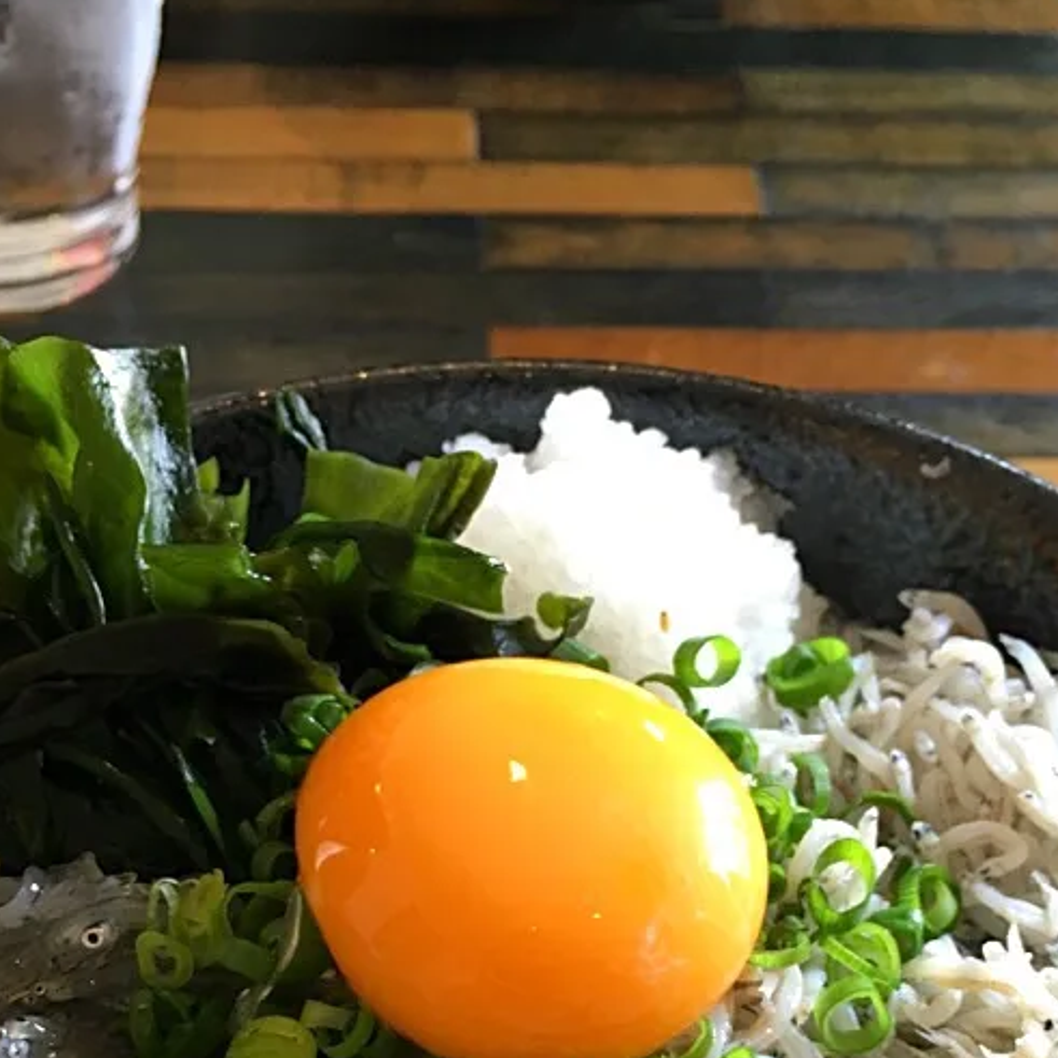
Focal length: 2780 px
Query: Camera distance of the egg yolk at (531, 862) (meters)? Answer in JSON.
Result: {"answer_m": 0.230}
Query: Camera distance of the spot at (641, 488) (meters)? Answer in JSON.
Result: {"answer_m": 0.274}
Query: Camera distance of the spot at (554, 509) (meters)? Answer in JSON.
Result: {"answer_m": 0.271}
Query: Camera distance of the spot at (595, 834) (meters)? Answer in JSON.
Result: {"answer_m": 0.231}
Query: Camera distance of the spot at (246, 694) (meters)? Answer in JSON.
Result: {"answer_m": 0.253}
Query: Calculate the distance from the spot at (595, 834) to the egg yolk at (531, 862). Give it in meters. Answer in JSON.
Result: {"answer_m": 0.006}
